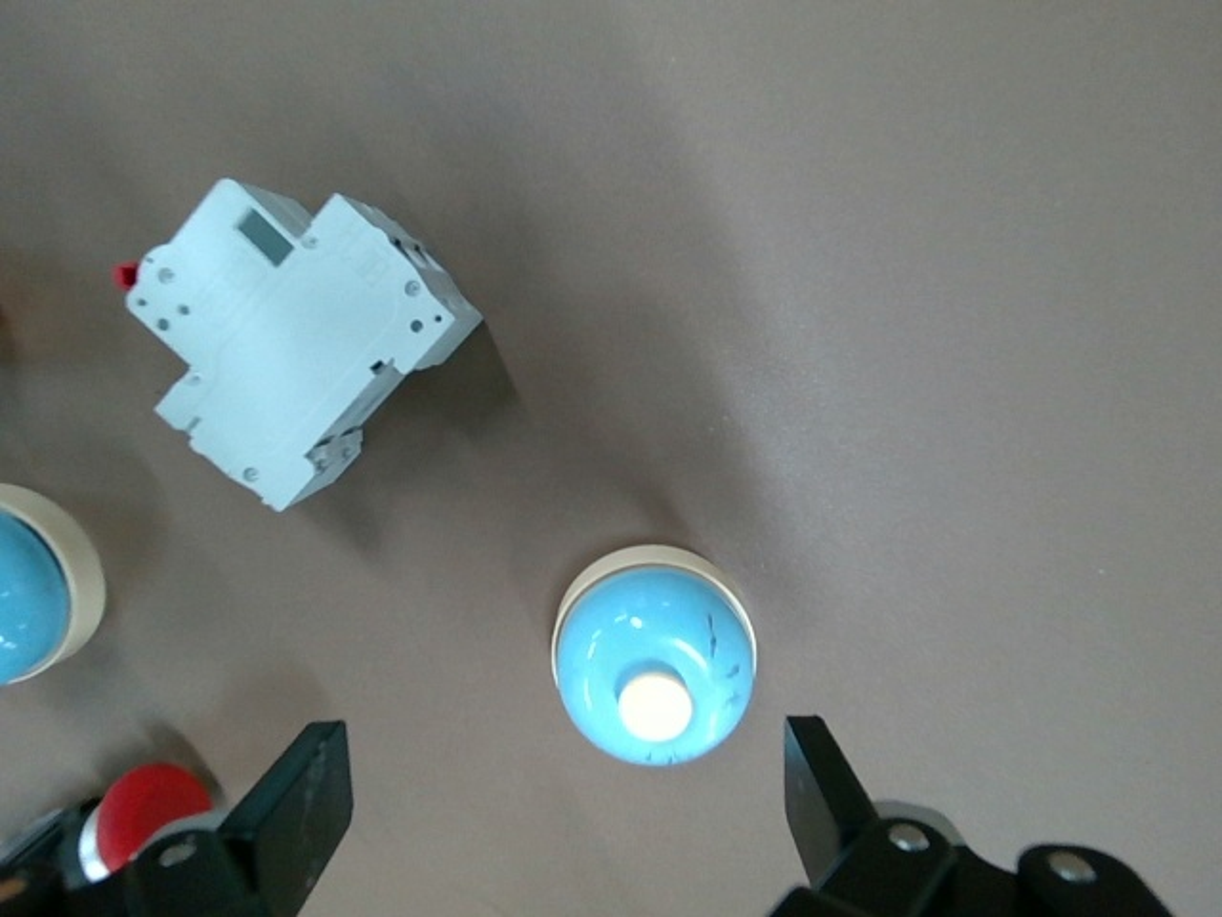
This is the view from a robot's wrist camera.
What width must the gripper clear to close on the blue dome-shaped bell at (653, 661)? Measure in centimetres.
5.8 cm

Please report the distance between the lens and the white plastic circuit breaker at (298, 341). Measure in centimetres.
18.9 cm

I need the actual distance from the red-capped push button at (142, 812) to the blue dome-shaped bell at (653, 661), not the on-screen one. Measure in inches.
6.6 in

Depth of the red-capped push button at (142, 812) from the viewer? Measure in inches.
8.9 in

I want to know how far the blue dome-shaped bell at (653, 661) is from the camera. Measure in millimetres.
202 mm

